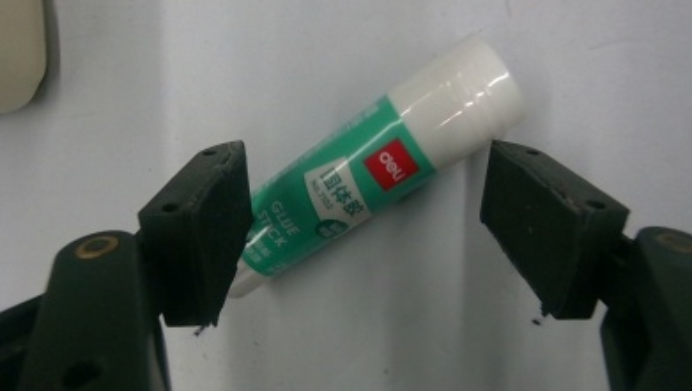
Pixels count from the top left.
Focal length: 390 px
Operator: Guess how far the glue stick at (374, 181) is from the lens.
Robot: ~95 millimeters
Operator: Guess how far the point at (515, 314) is from the lens.
Robot: ~109 millimeters
Operator: Guess how far the point at (466, 22) is from the lens.
Robot: ~108 millimeters
Operator: Guess how far the point at (510, 149) is from the lens.
Robot: ~88 millimeters
Operator: Guess how far the point at (234, 167) is from the lens.
Robot: ~86 millimeters
